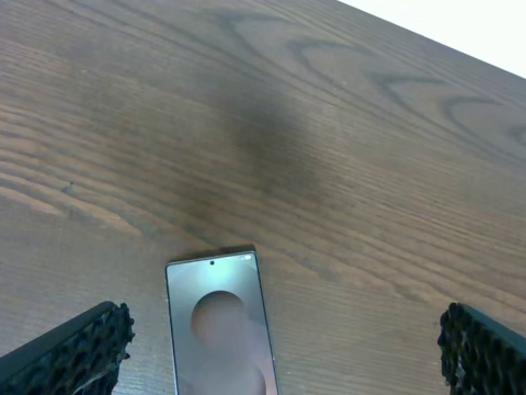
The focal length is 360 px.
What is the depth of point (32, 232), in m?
0.275
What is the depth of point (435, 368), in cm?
33.3
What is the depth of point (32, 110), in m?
0.304
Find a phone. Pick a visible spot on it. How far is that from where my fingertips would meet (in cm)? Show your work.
Where the fingertips would meet: pixel (283, 324), depth ≈ 9.5 cm
Phone: pixel (221, 343), depth ≈ 28.2 cm
Ahead = object depth - fingertip depth = 28.2 - 9.5 = 18.7 cm
Right of the fingertips ≈ -5.1 cm
Down from the fingertips ≈ 8.2 cm
Distance = sqrt(ahead^2 + right^2 + down^2) = sqrt(18.7^2 + (-5.1)^2 + 8.2^2) = 21.0 cm
